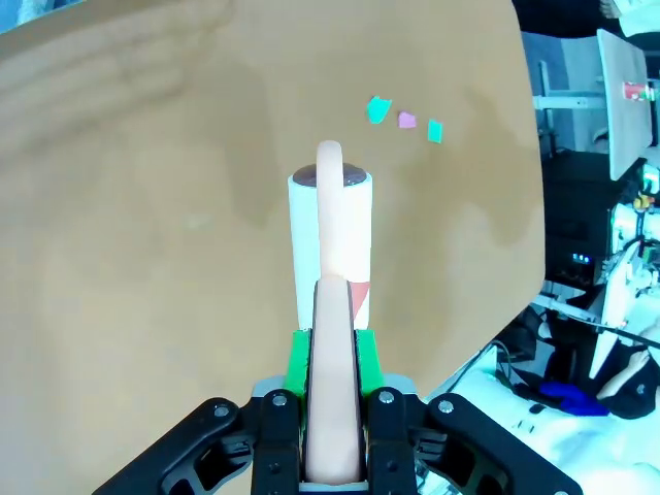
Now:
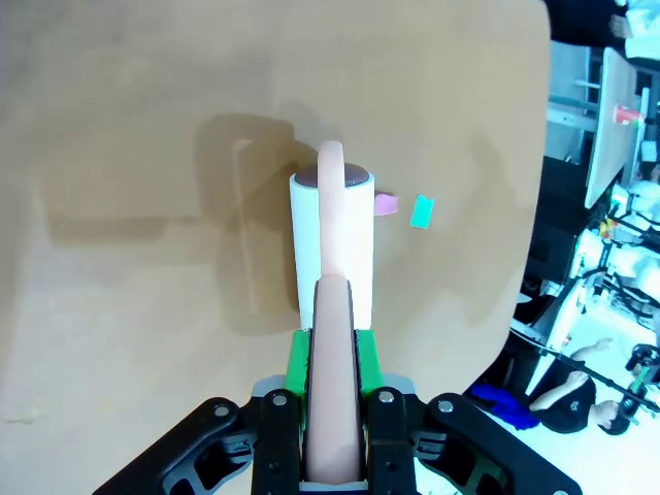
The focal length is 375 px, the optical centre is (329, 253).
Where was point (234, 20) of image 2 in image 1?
[310, 19]
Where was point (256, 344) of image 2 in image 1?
hidden
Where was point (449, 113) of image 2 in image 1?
[440, 69]
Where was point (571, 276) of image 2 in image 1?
[613, 251]
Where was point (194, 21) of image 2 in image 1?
[292, 19]
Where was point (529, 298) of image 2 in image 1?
[582, 291]
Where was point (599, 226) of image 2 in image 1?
[633, 201]
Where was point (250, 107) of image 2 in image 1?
[323, 60]
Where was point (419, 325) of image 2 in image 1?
[452, 221]
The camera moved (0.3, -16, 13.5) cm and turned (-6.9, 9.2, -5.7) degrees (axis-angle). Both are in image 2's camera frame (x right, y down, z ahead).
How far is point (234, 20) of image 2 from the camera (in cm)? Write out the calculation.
In image 1: (310, 19)
Lens distortion: too large to triangulate
Estimated depth ~ 15.0 cm
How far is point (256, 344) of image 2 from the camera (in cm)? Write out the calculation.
In image 1: hidden, so can't triangulate
Estimated depth ~ 22.9 cm
